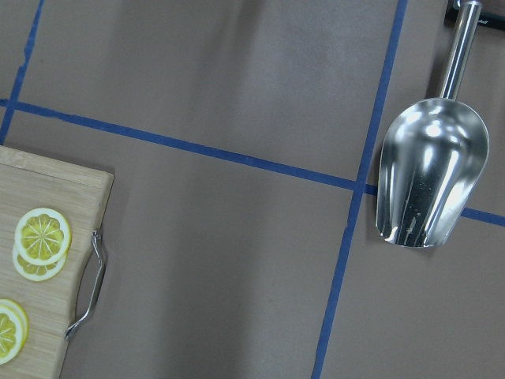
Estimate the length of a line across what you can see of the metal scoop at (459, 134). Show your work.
Real size ≈ 8.3 cm
Opposite edges: (407, 108), (489, 150)
Apparent size = √((489 − 407)² + (150 − 108)²) = 92 px
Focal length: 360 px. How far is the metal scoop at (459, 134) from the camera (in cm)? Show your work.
Depth = focal length × real size / apparent size = 360 × 8.3 / 92 = 32.5 cm
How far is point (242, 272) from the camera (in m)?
0.383
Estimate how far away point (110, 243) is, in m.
0.393
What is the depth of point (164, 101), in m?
0.402
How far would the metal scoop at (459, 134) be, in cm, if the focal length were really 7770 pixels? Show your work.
Depth = focal length × real size / apparent size = 7770 × 8.3 / 92 = 701.0 cm
